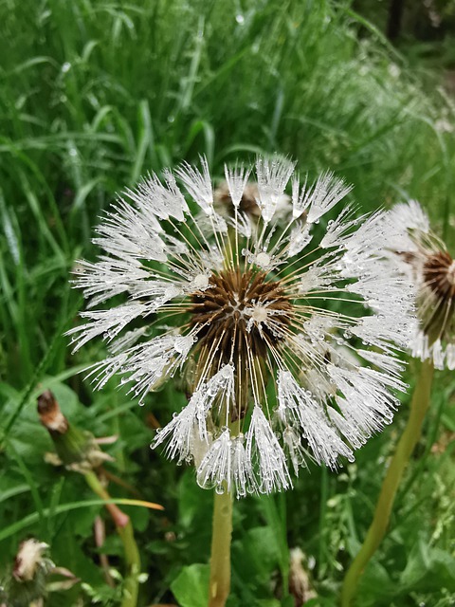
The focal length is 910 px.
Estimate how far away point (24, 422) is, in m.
0.178
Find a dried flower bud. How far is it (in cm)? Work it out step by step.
Location: (68, 438)
Endpoints: (38, 396), (92, 469)
Apparent span = sqrt((92 - 38)^2 + (469 - 396)^2) = 91 px
Actual span: about 1.6 cm
Depth = focal length * actual span / apparent span = 910 * 1.6 / 91 = 16.0 cm
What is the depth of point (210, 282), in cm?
13.2
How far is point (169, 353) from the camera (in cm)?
12.9
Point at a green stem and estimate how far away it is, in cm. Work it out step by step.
Location: (391, 482)
Endpoints: (345, 605), (432, 364)
Apparent span = sqrt((432 - 345)^2 + (605 - 364)^2) = 256 px
Actual span: about 4.4 cm
Depth = focal length * actual span / apparent span = 910 * 4.4 / 256 = 15.6 cm
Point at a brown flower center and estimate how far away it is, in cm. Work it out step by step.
Location: (240, 315)
Endpoints: (192, 325), (288, 300)
Apparent span = sqrt((288 - 192)^2 + (325 - 300)^2) = 99 px
Actual span: about 1.4 cm
Depth = focal length * actual span / apparent span = 910 * 1.4 / 99 = 12.9 cm
